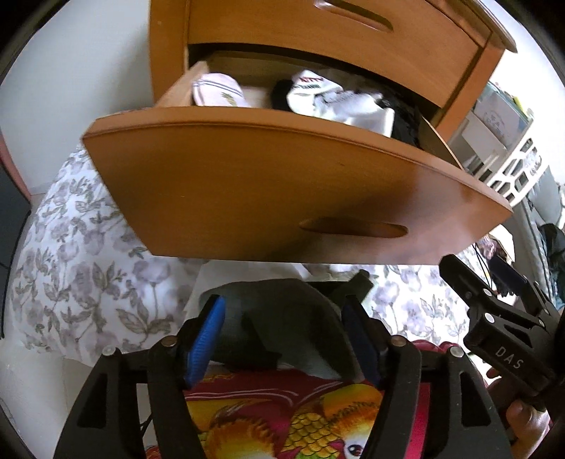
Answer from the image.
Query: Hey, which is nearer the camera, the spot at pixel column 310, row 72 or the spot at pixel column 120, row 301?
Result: The spot at pixel column 310, row 72 is the nearer one.
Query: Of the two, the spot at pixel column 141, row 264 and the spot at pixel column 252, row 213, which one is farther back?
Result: The spot at pixel column 141, row 264 is farther.
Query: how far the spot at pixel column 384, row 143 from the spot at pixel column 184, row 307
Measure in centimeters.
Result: About 30.8 centimetres apart.
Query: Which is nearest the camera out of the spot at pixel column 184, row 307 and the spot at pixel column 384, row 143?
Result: That's the spot at pixel column 384, row 143.
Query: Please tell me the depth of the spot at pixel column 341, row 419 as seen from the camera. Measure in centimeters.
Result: Somewhere near 9.6 centimetres.
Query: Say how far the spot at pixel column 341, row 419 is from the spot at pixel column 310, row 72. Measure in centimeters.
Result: ~36.3 centimetres
